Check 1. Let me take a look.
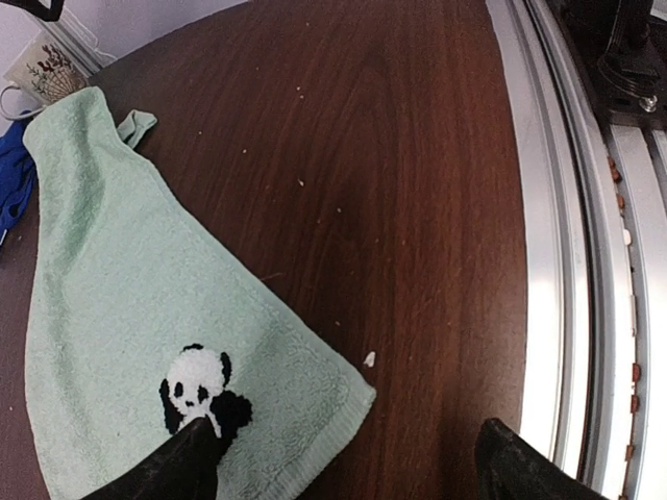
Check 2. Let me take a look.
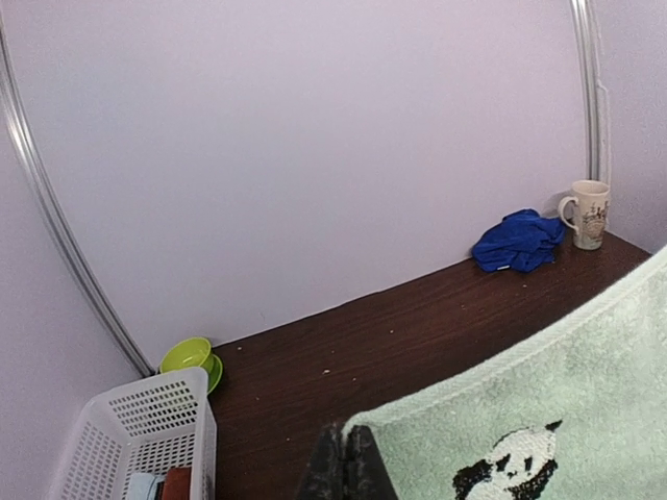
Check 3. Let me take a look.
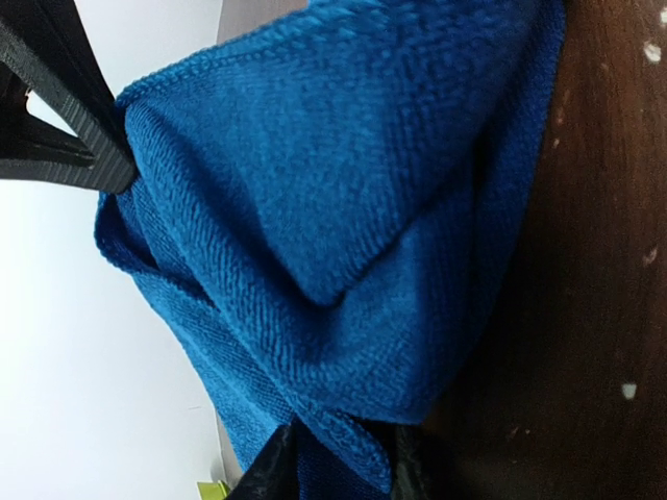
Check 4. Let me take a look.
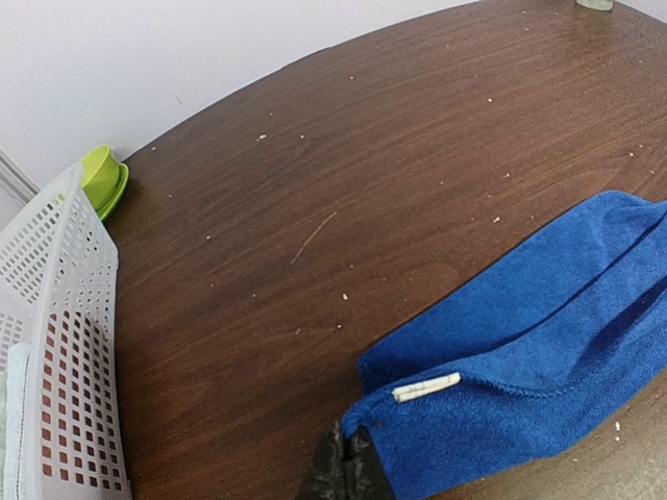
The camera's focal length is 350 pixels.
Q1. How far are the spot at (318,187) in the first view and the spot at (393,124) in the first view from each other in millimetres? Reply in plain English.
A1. 57 millimeters or so.

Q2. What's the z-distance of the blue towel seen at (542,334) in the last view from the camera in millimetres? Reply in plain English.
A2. I'd estimate 178 millimeters.

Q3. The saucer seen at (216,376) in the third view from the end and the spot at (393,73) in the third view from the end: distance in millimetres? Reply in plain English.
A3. Close to 642 millimeters.

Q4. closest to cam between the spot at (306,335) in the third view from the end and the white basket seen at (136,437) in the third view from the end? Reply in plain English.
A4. It's the white basket seen at (136,437) in the third view from the end.

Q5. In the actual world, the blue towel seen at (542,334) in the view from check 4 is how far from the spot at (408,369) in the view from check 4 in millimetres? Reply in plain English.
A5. Roughly 82 millimeters.

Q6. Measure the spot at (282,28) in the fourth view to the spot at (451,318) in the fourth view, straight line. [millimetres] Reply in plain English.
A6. They're about 478 millimeters apart.

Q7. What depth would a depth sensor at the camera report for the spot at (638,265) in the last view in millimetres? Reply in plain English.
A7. Somewhere near 175 millimeters.

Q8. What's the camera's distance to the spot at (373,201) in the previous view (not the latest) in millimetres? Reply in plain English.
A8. 52 millimeters, roughly.

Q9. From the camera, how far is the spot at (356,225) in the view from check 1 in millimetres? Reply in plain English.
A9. Somewhere near 173 millimeters.

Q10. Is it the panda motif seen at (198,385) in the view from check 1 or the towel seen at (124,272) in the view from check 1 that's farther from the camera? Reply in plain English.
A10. Looks like the towel.

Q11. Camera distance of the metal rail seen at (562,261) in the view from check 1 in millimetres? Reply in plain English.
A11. It's roughly 135 millimeters from the lens.

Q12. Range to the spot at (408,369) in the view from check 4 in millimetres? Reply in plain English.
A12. Somewhere near 194 millimeters.

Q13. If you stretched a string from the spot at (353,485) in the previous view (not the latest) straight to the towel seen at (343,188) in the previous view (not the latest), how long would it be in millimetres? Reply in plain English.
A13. roughly 81 millimeters

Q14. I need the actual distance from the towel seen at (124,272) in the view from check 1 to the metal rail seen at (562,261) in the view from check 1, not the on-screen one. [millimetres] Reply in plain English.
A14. roughly 263 millimeters

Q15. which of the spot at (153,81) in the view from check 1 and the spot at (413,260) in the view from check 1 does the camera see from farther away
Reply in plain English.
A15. The spot at (153,81) in the view from check 1 is deeper.

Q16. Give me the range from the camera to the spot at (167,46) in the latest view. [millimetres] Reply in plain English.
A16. 399 millimeters, roughly.

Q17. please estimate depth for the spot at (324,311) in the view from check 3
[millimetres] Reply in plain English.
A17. I'd estimate 73 millimeters.

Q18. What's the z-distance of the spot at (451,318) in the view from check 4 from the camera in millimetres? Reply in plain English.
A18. The depth is 203 millimeters.

